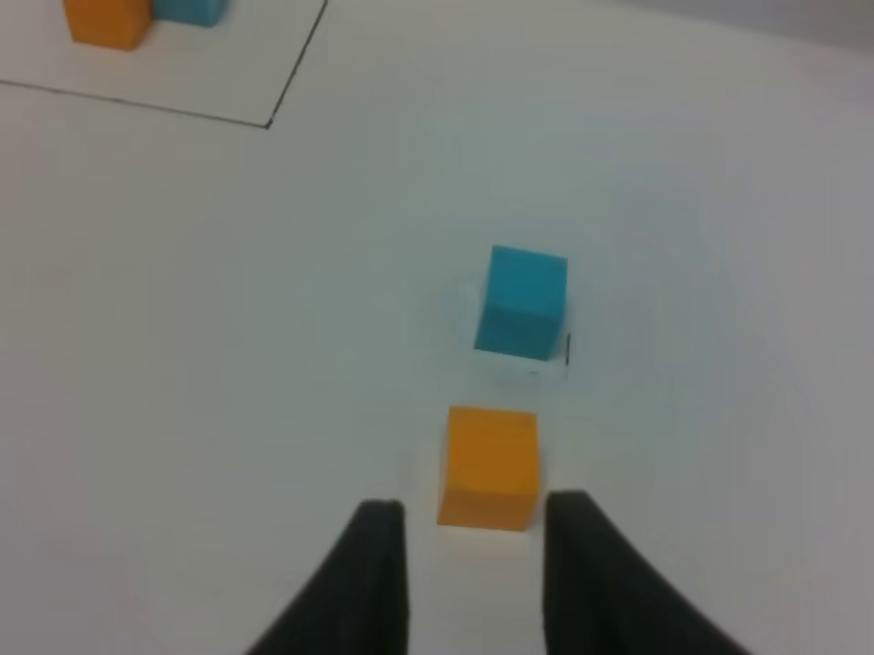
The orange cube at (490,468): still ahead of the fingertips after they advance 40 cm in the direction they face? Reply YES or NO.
NO.

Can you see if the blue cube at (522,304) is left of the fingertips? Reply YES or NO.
NO.

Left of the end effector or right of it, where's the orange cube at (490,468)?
right

